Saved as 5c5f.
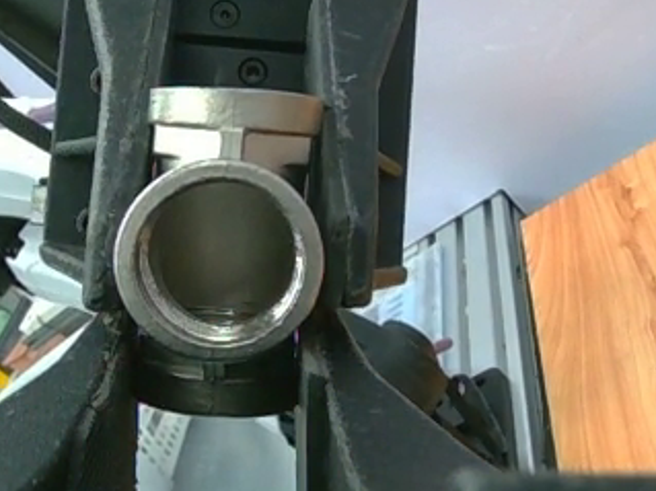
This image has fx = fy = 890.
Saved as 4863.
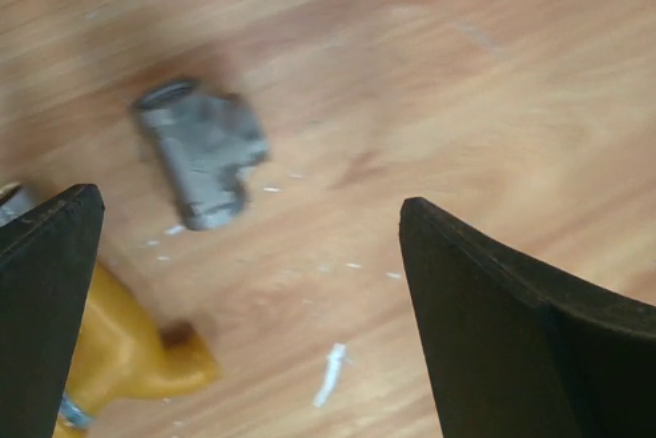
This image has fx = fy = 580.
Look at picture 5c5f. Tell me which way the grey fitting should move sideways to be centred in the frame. Right
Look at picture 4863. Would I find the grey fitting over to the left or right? Left
